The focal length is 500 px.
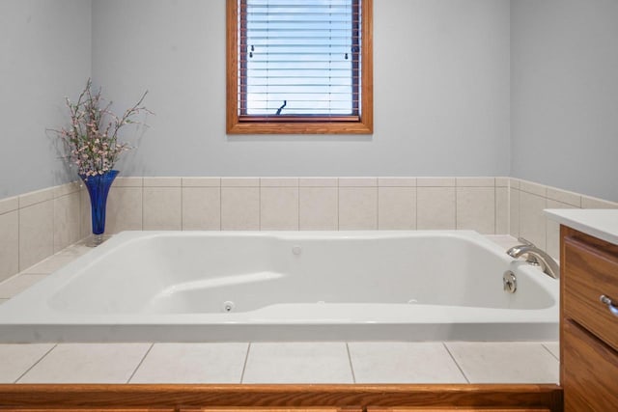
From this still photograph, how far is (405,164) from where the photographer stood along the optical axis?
2.80m

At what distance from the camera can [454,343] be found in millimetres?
1411

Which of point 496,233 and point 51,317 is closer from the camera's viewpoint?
point 51,317

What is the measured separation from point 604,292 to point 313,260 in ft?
5.68

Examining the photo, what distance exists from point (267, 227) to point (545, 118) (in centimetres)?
152

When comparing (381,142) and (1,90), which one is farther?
(381,142)

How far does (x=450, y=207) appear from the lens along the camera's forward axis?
2.81 meters

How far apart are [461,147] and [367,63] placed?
2.32 feet

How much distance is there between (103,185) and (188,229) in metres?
0.51

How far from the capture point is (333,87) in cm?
287

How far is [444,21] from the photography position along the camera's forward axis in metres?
2.77

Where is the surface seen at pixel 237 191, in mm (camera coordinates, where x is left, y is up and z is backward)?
(401, 81, -2777)

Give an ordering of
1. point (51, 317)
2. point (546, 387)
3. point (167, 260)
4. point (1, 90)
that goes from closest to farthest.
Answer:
point (546, 387) < point (51, 317) < point (1, 90) < point (167, 260)

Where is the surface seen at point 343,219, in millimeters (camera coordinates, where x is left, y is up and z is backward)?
(-192, -76, -2797)

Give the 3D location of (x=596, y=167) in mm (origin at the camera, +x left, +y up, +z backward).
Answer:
(-1139, 153, -1977)

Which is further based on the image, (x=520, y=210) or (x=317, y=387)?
(x=520, y=210)

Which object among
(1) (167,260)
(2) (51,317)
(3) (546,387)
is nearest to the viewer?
(3) (546,387)

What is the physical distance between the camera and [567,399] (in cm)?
111

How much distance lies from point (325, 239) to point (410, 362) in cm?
131

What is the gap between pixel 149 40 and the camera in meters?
2.74

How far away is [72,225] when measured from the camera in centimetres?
258

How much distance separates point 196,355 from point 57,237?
142 cm

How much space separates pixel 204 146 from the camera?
277 cm
